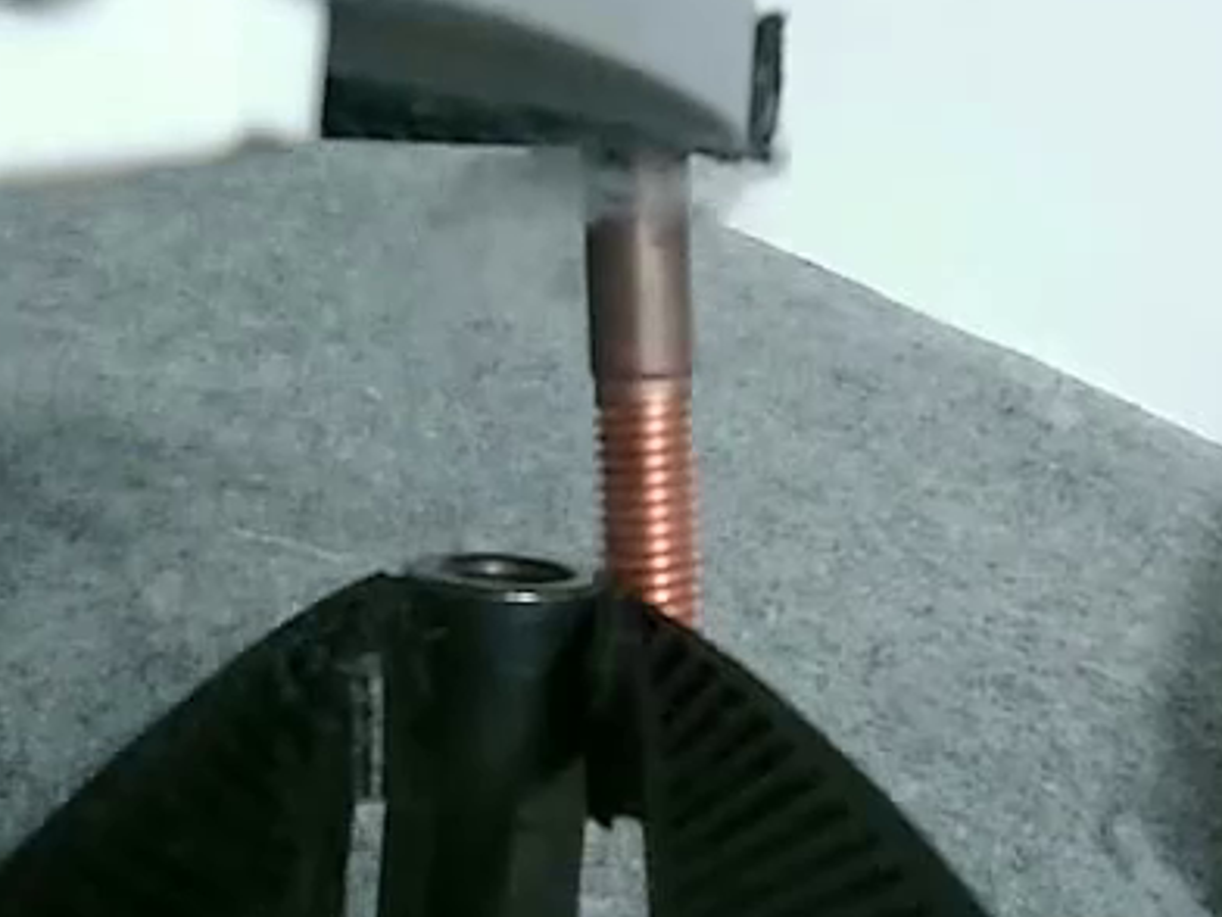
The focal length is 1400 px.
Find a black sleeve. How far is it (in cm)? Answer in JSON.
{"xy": [481, 824], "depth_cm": 11.1}
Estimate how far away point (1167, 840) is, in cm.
30.0
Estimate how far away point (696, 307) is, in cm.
44.2
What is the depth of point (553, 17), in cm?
7.6
